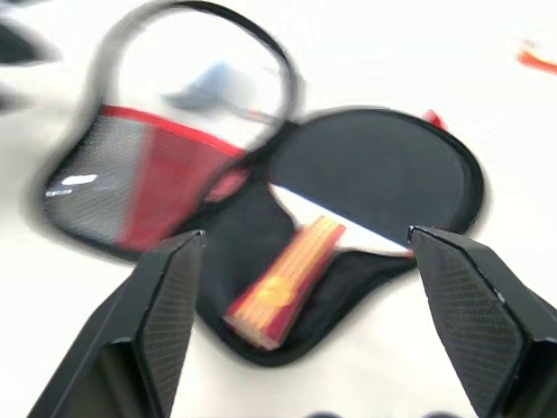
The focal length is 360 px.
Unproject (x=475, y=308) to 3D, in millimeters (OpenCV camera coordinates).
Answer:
(41, 21, 73)

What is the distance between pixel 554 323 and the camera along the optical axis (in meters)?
0.06

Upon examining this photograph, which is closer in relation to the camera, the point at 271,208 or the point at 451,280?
the point at 451,280

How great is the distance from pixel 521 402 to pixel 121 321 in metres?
0.07

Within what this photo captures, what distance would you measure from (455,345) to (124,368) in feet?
0.23

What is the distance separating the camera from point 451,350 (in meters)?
0.08

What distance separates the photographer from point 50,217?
257 mm

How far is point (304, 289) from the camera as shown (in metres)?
0.22

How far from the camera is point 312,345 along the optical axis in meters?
0.20

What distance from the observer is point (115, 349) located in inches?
2.28

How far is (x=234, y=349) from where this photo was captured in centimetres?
20.0

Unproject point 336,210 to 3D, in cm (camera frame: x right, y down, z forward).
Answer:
(4.5, 0.1, 27.5)

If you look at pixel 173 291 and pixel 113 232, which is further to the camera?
pixel 113 232

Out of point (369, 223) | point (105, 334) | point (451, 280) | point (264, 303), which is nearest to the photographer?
point (105, 334)

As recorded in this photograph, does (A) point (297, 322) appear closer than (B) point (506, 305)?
No

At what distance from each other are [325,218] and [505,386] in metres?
0.20

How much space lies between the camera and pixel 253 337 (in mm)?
199

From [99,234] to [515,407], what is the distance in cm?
25.4

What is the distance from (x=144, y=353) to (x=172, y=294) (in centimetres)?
1.6

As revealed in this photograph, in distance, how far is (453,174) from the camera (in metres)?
0.30

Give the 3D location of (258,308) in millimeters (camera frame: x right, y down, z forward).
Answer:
(-11, 57, 200)

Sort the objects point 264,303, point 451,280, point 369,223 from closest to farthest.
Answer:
point 451,280
point 264,303
point 369,223
